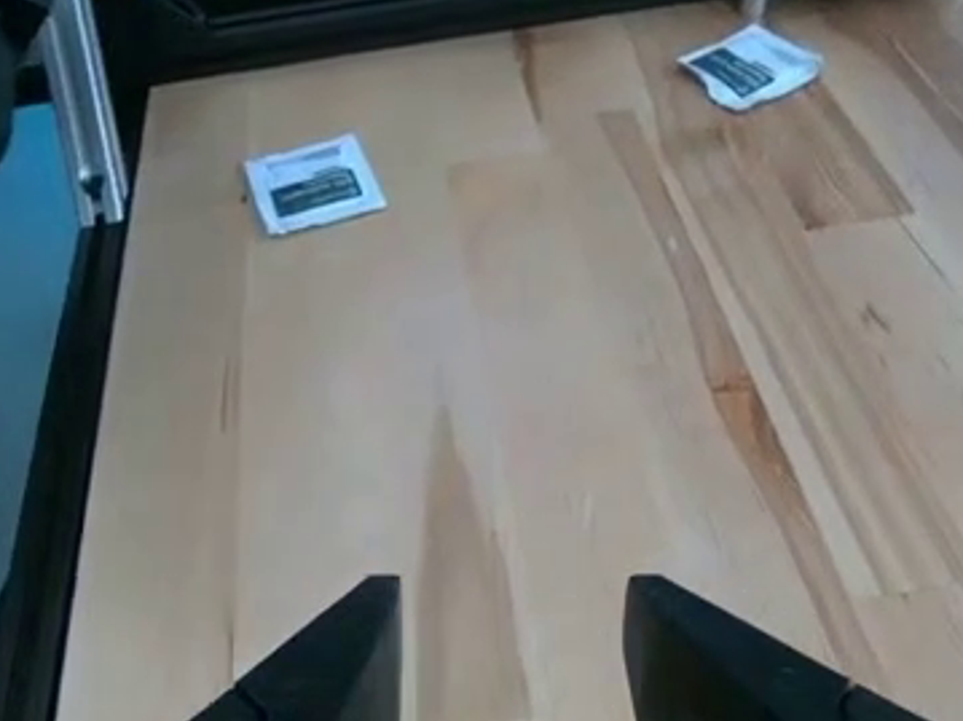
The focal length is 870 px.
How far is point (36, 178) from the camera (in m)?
0.396
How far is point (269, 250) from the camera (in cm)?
35.1
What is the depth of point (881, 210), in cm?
33.2
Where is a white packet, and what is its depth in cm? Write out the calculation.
Position in the image: (309, 186)
Opposite edges: (252, 201), (372, 170)
Size in pixels = sqrt((372 - 252)**2 + (201 - 170)**2) = 124 px
True size ~ 5.3 cm
Distance = focal length * true size / size in pixels = 870 * 5.3 / 124 = 37.2 cm
